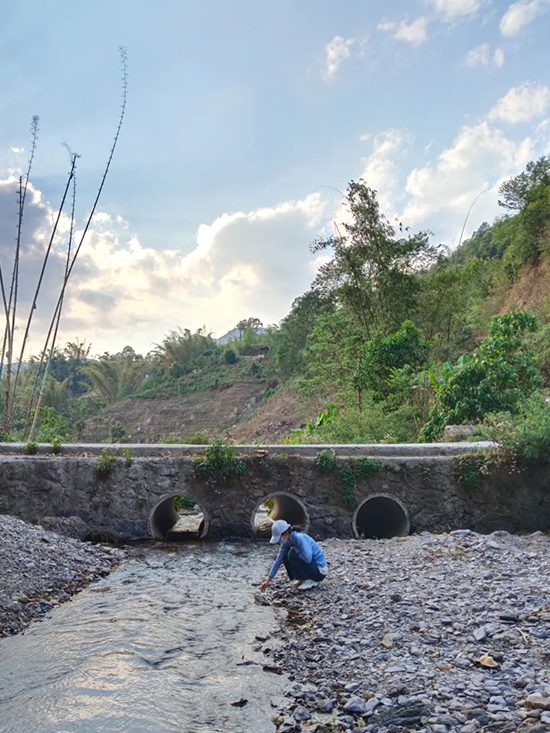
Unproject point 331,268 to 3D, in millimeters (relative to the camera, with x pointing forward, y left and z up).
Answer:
(26738, -2638, 4576)

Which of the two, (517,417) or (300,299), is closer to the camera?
(517,417)

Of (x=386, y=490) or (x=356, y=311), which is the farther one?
(x=356, y=311)

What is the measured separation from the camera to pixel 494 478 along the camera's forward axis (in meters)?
12.1

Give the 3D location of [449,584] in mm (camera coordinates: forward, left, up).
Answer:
(7380, -2274, -2845)

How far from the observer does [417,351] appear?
20.7 m

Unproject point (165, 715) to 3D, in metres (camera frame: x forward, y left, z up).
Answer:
(5.01, 0.99, -3.14)

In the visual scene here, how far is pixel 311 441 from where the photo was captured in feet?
58.1

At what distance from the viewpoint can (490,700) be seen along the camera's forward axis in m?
4.51

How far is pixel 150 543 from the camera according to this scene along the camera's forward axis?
12115mm

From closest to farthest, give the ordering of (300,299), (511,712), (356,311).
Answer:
(511,712)
(356,311)
(300,299)

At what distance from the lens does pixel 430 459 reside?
1238cm

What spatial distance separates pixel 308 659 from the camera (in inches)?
237

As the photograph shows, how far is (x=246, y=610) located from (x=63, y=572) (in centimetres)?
328

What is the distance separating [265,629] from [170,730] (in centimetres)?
245

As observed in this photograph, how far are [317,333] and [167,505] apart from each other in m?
12.5

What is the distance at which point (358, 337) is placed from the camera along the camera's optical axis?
23.1 meters

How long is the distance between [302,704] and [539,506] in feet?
28.2

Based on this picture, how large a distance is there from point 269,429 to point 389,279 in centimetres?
1325

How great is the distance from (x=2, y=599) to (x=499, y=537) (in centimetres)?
819

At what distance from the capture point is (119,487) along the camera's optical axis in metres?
12.5

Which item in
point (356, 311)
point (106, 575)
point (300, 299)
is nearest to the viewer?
point (106, 575)

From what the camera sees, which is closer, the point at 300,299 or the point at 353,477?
the point at 353,477
